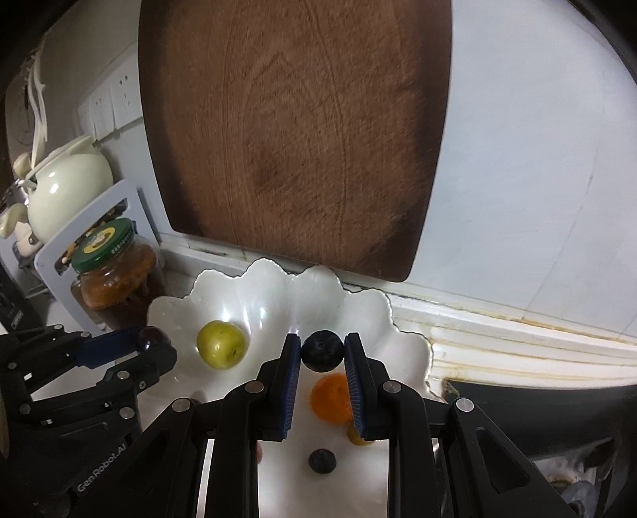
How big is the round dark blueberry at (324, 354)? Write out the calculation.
Actual size: about 2.1 cm
Opposite edges: (309, 335), (335, 367)
Size in the image = sqrt((335 - 309)^2 + (367 - 335)^2) = 41 px
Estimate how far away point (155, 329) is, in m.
0.132
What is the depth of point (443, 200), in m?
0.167
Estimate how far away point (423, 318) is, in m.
0.239
